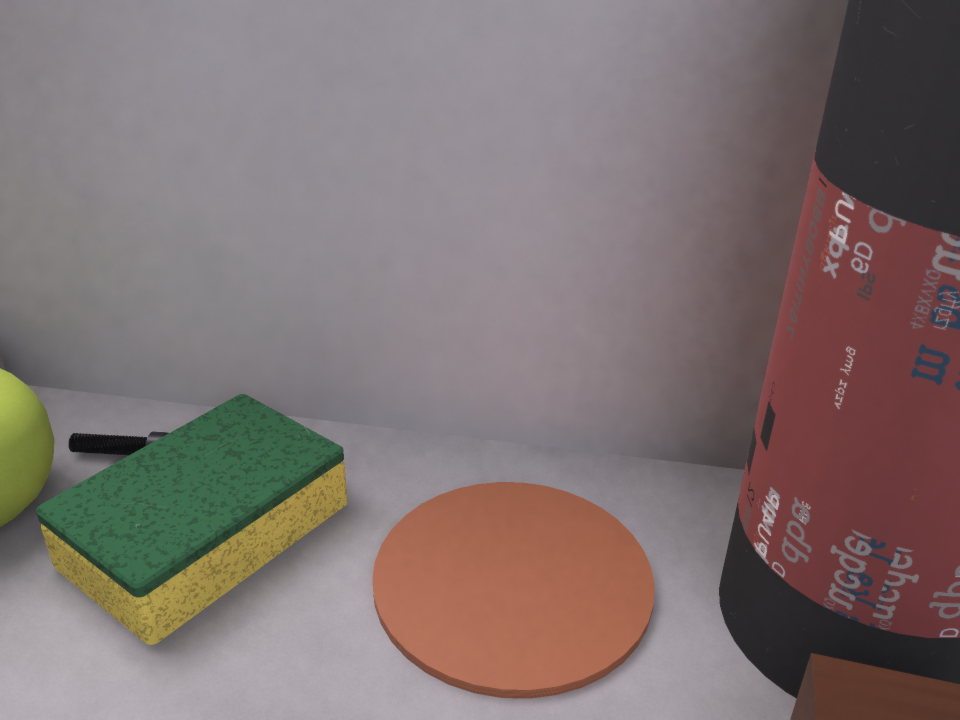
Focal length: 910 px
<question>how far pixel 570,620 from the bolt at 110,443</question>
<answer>19.6 cm</answer>
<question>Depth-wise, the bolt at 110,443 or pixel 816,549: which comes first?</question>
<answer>pixel 816,549</answer>
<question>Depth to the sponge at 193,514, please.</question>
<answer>30.3 cm</answer>
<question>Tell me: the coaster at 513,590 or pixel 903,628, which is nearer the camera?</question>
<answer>pixel 903,628</answer>
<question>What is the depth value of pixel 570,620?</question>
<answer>29.9 cm</answer>
